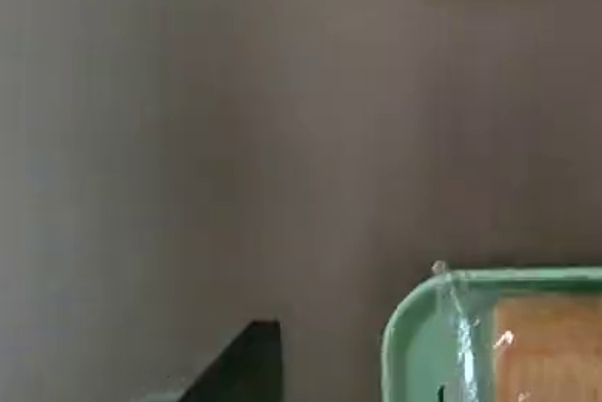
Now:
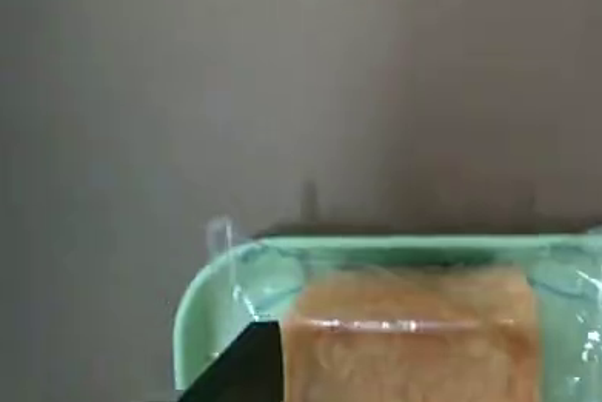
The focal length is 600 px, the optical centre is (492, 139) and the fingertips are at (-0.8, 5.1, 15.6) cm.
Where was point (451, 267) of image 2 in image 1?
out of view
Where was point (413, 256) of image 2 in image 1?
[574, 284]
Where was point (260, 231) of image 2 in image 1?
[456, 265]
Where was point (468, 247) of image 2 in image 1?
out of view
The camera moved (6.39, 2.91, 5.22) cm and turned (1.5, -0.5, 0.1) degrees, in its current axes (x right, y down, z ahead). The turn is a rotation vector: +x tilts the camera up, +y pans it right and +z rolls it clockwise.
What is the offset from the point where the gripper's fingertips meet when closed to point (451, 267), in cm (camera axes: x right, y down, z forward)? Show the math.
In image 1: out of view, so can't triangulate
Depth by eye ≈ 19.6 cm
Right of the camera = (x - centre x) * depth / focal length = (451 - 492) * 19.6 / 600 = -1.3 cm
Down from the camera = (y - centre y) * depth / focal length = (267 - 139) * 19.6 / 600 = 4.2 cm
Offset = (right, down, depth) - fingertips = (-1.3, 4.2, 19.6) - (-0.8, 5.1, 15.6) = (-0.5, -0.9, 4.0) cm
Between the fingers? no
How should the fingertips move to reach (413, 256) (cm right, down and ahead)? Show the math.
In image 1: (574, 284)
Lens distortion: small
Without the rotation = (574, 284) rotated by (-1.5, 0.5, -0.1) degrees = (580, 301)
Parallax in x = 580 - 413 = 167 px
Pixels from centre = 580 - 492 = 88 px
Depth = (focal length * move right - pixels from centre * move ahead) / parallax = (600 * 6.39 - 88 * 5.22) / 167 = (3834 - 459.36) / 167 = 3374.64 / 167 = 20.2 cm
Right of the camera = (x - centre x) * depth / focal length = (413 - 492) * 20.2 / 600 = -2.7 cm
Down from the camera = (y - centre y) * depth / focal length = (256 - 139) * 20.2 / 600 = 3.9 cm
Offset = (right, down, depth) - fingertips = (-2.7, 3.9, 20.2) - (-0.8, 5.1, 15.6) = (-1.9, -1.2, 4.6) cm
Between the fingers? no
